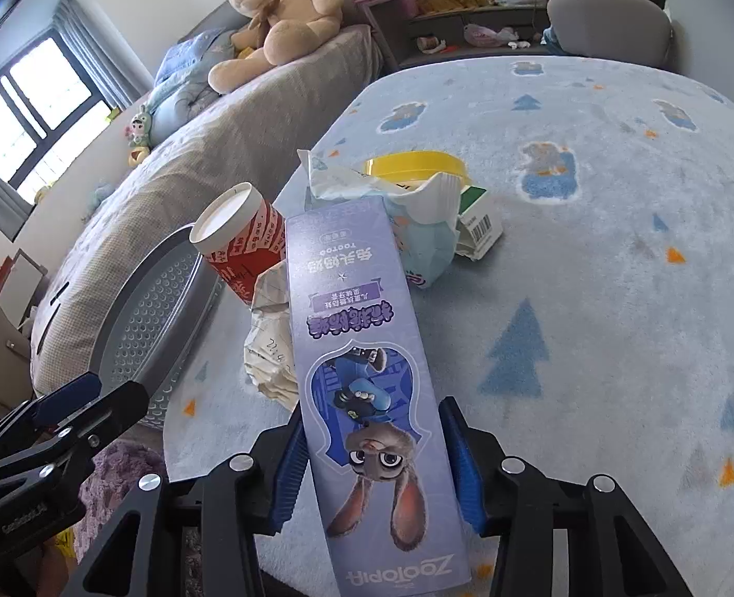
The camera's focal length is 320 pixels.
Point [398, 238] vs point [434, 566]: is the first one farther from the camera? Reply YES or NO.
YES
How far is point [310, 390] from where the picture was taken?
about 10.0 centimeters
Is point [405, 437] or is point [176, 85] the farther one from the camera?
point [176, 85]
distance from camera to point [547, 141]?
about 22.5 centimeters
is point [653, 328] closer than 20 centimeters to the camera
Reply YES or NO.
YES
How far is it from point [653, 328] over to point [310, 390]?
about 16.7 centimeters
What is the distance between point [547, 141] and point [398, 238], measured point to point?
about 19.3 centimeters
